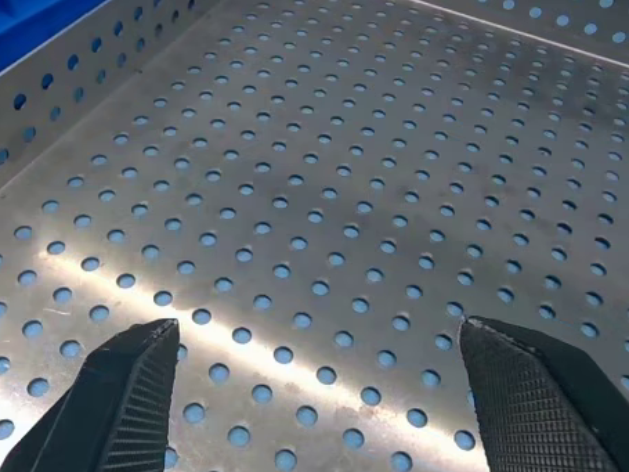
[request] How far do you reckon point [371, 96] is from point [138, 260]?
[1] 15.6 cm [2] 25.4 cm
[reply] [1]
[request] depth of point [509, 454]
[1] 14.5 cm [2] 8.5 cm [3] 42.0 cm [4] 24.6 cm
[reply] [2]
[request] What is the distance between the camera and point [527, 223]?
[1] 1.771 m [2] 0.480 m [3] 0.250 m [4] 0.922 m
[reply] [3]
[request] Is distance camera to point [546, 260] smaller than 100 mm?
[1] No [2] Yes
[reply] [1]
